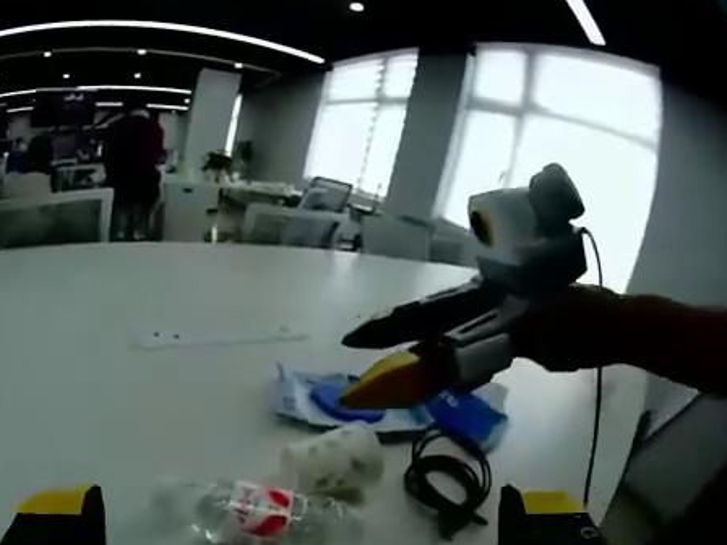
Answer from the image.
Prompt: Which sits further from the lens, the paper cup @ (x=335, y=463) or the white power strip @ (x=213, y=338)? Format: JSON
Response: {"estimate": "white power strip"}

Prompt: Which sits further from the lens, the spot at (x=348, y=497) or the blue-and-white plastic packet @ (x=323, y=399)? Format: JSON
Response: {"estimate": "blue-and-white plastic packet @ (x=323, y=399)"}

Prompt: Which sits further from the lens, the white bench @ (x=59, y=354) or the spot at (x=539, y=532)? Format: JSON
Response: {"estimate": "white bench @ (x=59, y=354)"}

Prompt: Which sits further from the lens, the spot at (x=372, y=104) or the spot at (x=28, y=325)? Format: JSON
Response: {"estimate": "spot at (x=372, y=104)"}

